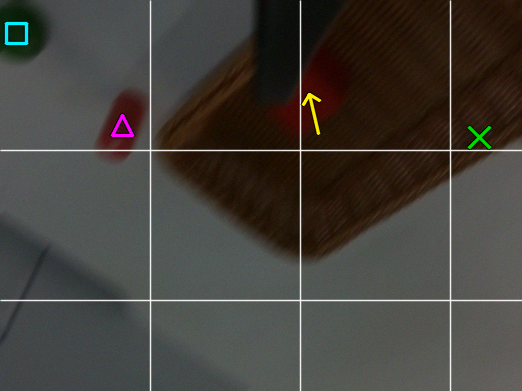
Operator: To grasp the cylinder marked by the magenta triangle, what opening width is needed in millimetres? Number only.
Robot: 29
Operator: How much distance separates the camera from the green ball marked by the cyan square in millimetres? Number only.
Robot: 512
